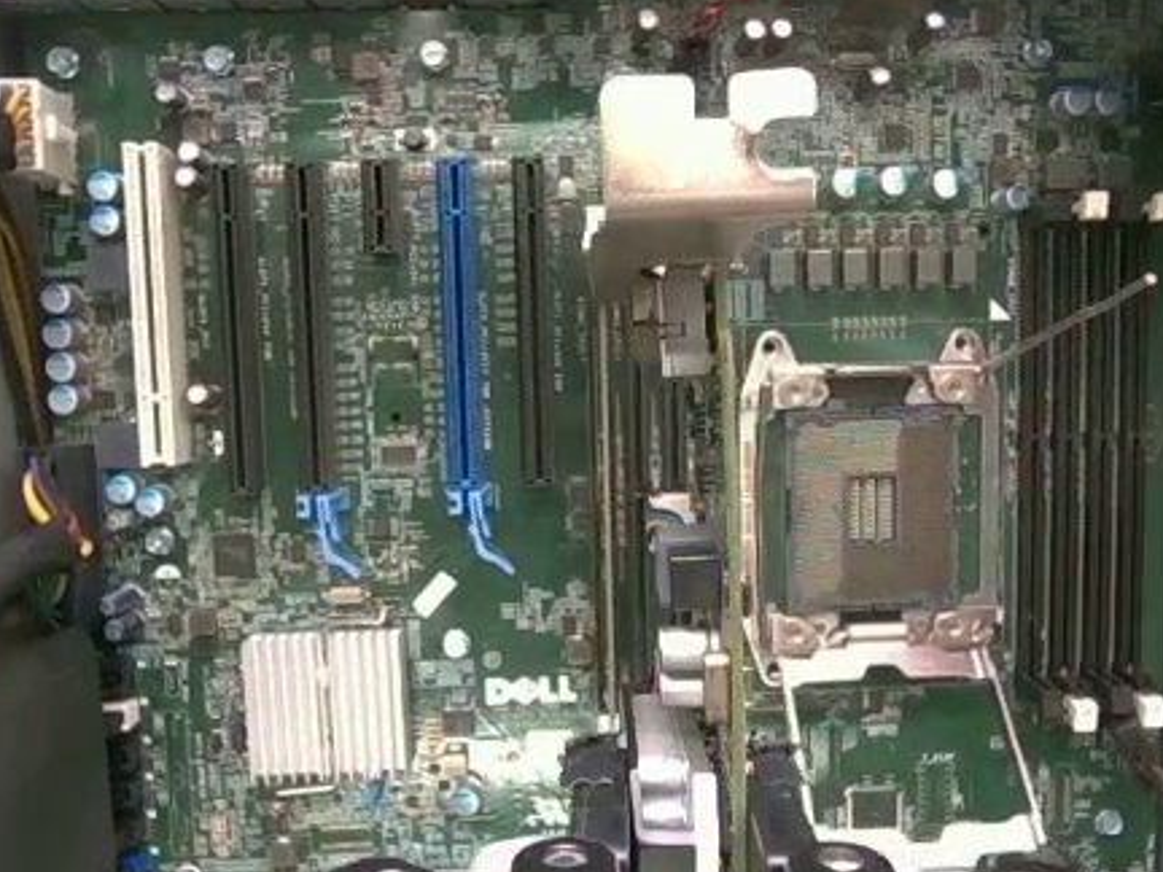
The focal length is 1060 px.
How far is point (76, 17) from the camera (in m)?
0.28
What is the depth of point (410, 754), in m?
0.31
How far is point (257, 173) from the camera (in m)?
0.29
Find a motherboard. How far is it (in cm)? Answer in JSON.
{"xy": [453, 488], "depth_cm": 29.1}
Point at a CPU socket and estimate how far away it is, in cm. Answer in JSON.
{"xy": [868, 461], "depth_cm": 30.5}
